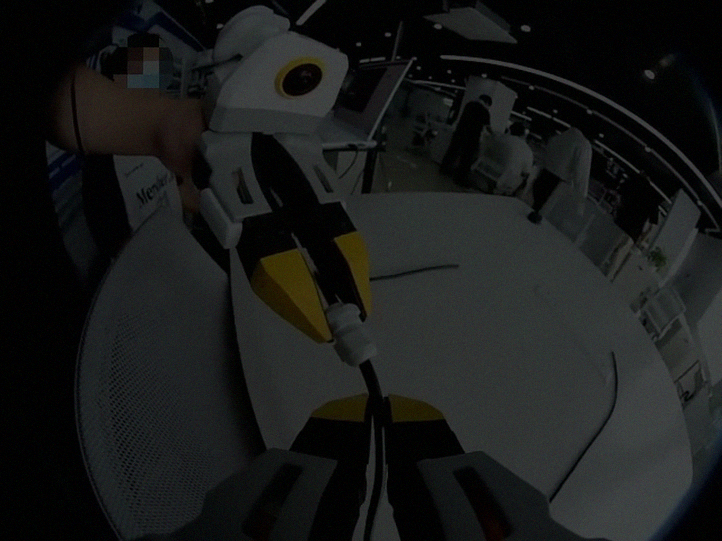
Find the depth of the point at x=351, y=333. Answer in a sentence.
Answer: The estimated depth of the point at x=351, y=333 from the camera is 113mm.
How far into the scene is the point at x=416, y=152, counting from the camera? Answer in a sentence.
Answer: In camera coordinates, the point at x=416, y=152 has a depth of 3884mm.
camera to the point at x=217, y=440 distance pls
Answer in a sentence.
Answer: The z-distance from the camera to the point at x=217, y=440 is 166mm.
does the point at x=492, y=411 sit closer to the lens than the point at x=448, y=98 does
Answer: Yes.
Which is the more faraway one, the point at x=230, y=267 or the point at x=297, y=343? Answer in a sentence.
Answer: In terms of distance to the camera, between the point at x=230, y=267 and the point at x=297, y=343 the larger belongs to the point at x=230, y=267.
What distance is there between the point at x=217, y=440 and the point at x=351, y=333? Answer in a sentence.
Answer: The vector from the point at x=217, y=440 to the point at x=351, y=333 has a length of 211mm.
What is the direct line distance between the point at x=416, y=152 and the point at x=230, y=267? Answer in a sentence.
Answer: The segment joining the point at x=416, y=152 and the point at x=230, y=267 has a length of 4351mm.
